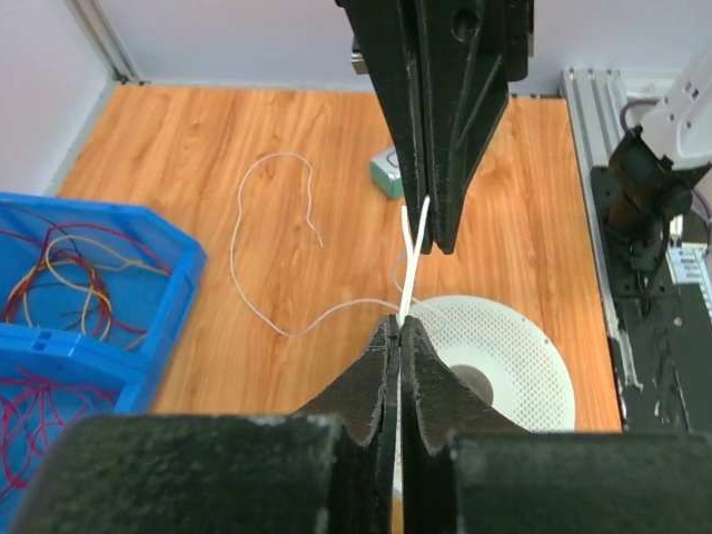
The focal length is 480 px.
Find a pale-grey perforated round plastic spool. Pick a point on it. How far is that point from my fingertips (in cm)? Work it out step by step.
Where the fingertips would meet: at (400, 328), depth ≈ 14.9 cm
Pale-grey perforated round plastic spool: at (485, 338), depth ≈ 46.2 cm
Ahead = object depth − fingertip depth = 46.2 − 14.9 = 31.3 cm
Right of the fingertips ≈ 7.9 cm
Down from the fingertips ≈ 4.7 cm
Total distance = √(ahead² + right² + down²) = √(31.3² + 7.9² + 4.7²) = 32.6 cm
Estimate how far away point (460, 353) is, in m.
0.454
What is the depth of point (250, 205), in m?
0.632
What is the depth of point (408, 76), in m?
0.159
